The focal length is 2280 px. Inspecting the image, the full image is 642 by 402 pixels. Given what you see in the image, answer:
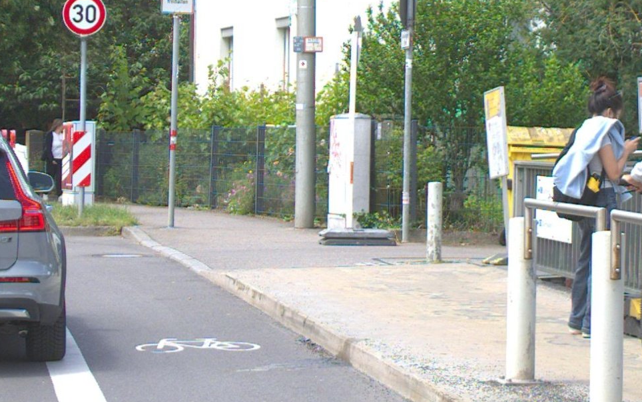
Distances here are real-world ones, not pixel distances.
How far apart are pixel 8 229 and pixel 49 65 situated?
124 ft

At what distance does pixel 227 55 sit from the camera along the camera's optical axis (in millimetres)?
47746

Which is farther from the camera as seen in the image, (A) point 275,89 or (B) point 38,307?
(A) point 275,89

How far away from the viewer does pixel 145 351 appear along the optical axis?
1445 cm

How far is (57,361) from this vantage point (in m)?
13.5

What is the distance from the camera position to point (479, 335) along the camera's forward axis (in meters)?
14.0

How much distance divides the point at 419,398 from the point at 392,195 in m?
16.5

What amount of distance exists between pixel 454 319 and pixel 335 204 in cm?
1558

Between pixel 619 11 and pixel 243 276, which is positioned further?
pixel 619 11

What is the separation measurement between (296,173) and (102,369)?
2061 cm

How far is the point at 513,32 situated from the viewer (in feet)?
91.4

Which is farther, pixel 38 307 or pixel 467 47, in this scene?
pixel 467 47

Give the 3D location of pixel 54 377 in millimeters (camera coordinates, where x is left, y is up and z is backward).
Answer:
(1505, -989, -12886)

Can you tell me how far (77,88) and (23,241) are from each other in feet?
124

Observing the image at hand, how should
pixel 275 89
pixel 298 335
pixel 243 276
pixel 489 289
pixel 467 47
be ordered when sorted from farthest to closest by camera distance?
1. pixel 275 89
2. pixel 467 47
3. pixel 243 276
4. pixel 489 289
5. pixel 298 335

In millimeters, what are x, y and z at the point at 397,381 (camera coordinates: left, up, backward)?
(-425, -997, -12797)

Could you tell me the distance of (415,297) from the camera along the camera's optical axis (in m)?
16.9

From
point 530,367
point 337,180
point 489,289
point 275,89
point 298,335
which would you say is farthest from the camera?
point 275,89

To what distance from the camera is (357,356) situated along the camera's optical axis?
13.8 m

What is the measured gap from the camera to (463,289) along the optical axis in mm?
17670

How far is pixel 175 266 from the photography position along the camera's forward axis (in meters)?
22.5

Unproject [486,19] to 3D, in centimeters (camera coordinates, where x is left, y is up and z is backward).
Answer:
(-204, 222, -2819)

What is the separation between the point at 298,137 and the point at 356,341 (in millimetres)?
22755
